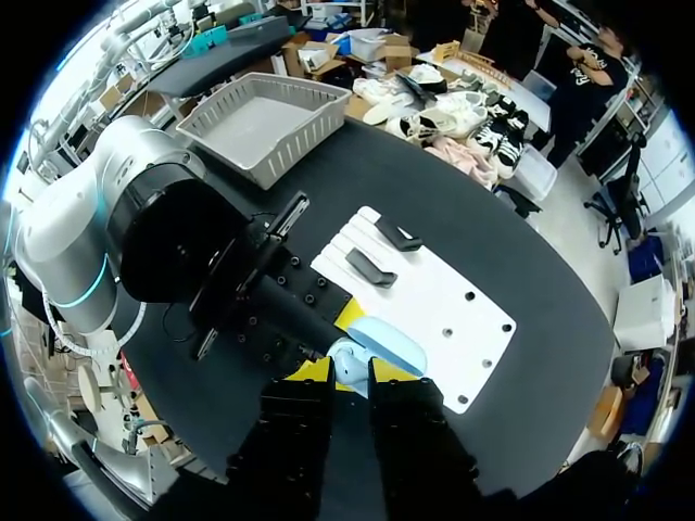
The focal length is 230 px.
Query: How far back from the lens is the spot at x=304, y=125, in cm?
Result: approximately 29.6 cm
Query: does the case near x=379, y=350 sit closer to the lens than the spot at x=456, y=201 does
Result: yes
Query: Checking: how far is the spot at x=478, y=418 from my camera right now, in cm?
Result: approximately 25.0 cm
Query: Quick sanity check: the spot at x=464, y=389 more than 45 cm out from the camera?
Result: no
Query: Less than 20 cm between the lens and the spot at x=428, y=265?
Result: no
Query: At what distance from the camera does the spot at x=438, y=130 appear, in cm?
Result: approximately 59.8 cm
